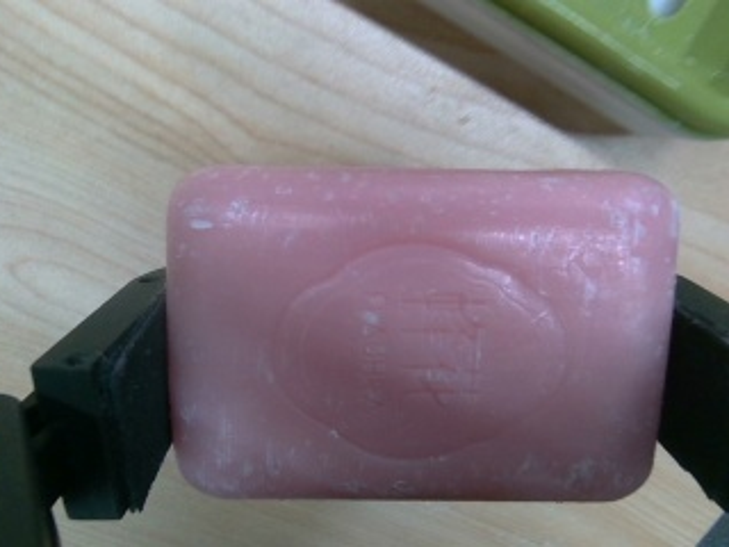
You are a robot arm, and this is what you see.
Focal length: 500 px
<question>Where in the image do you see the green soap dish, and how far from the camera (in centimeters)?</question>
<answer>714,58, 12.3 cm</answer>
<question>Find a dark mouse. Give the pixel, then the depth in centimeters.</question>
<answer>dark mouse not visible</answer>
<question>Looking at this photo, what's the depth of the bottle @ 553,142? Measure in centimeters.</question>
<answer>bottle not visible</answer>
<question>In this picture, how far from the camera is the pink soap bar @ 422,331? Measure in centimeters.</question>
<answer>about 6.7 cm</answer>
